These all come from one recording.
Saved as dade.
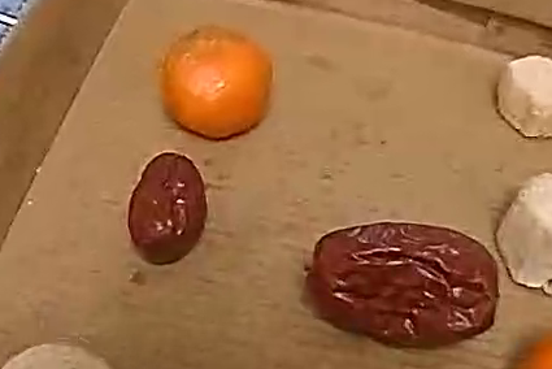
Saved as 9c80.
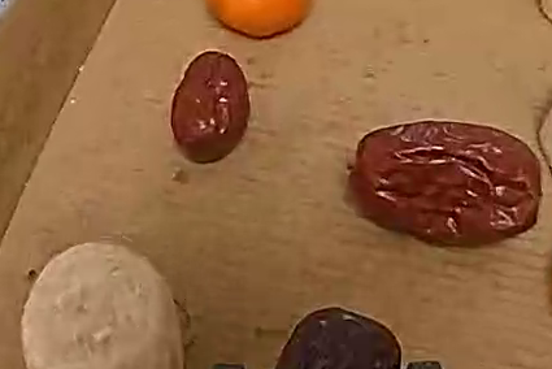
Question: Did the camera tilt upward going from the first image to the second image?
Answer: No.

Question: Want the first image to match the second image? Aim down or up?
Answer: Down.

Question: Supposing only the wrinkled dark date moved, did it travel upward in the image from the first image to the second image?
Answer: Yes.

